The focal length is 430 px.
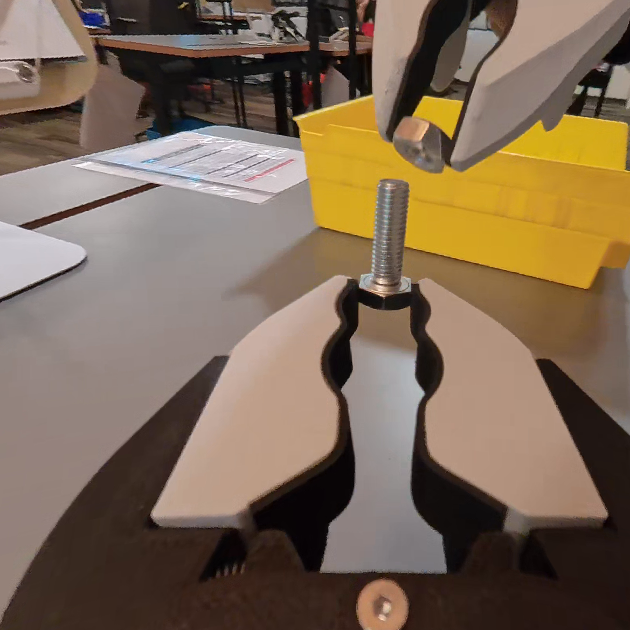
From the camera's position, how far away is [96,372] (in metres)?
0.285

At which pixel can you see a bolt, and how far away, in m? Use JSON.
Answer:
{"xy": [392, 232], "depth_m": 0.122}

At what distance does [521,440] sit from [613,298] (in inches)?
12.91

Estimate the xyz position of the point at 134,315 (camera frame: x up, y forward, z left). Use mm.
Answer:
(0, 333, 122)

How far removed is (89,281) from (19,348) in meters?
0.084

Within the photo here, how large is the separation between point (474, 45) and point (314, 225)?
5.123 m

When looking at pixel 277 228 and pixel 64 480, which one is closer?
pixel 64 480

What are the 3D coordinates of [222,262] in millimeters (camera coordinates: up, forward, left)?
(46, 396, 75)

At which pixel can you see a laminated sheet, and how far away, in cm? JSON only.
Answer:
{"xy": [209, 159], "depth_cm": 64.7}

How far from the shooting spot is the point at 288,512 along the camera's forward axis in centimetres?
6.9

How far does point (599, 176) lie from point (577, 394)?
0.272m

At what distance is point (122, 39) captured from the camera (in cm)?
228.1

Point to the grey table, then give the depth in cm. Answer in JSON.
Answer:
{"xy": [153, 355], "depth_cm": 29.5}

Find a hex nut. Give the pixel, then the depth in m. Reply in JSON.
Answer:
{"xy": [419, 148], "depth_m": 0.116}

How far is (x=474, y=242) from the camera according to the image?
1.175 ft

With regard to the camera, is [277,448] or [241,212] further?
[241,212]

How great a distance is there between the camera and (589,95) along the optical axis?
368.7 centimetres

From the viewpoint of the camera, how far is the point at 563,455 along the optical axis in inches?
2.59

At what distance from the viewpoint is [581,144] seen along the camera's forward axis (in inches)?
17.00

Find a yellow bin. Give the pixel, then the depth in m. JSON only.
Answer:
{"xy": [489, 209], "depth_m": 0.333}

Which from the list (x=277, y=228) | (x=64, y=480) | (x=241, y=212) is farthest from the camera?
(x=241, y=212)

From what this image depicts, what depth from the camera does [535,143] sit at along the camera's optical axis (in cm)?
45.8
